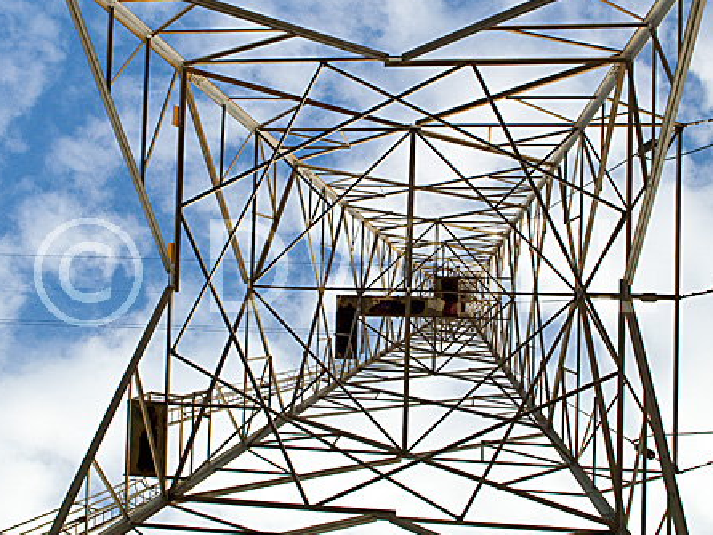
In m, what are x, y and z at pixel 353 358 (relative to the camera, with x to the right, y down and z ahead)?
(-0.11, 3.08, 21.29)

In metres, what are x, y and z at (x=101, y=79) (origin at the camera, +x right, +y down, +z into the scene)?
(-3.54, -2.61, 8.80)

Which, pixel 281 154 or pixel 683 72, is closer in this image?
pixel 683 72

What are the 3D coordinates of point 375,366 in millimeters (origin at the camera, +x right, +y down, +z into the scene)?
(640, 3315, 21066)

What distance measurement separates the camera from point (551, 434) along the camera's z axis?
11.7m

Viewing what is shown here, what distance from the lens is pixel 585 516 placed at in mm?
8615

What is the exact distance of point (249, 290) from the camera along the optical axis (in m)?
11.6

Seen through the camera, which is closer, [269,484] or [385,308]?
[269,484]

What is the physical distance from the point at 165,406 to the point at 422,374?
7961 millimetres

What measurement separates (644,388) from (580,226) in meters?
4.02

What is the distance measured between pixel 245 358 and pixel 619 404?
19.9 ft

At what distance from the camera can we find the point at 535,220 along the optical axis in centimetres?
1685

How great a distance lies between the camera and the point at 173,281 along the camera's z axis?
406 inches

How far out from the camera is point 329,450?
1111 cm

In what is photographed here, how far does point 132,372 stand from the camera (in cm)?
875

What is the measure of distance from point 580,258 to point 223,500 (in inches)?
277

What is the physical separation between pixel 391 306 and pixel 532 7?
12.5m

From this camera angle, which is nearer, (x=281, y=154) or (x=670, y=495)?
(x=670, y=495)

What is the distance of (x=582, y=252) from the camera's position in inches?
425

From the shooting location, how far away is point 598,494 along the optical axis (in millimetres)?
9227

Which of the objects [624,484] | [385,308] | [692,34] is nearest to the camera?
[692,34]

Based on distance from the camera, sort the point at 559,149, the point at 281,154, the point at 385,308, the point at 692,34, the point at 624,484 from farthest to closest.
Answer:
the point at 385,308 > the point at 559,149 > the point at 281,154 > the point at 624,484 > the point at 692,34

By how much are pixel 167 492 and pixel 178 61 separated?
6.80m
